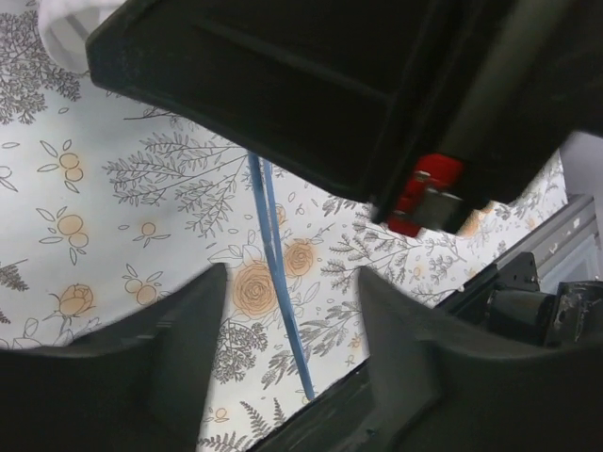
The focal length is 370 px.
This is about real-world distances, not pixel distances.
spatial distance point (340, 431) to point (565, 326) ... 22 centimeters.
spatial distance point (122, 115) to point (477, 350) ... 23 centimeters.
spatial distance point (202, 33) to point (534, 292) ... 43 centimeters.
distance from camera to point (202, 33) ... 8 centimeters.
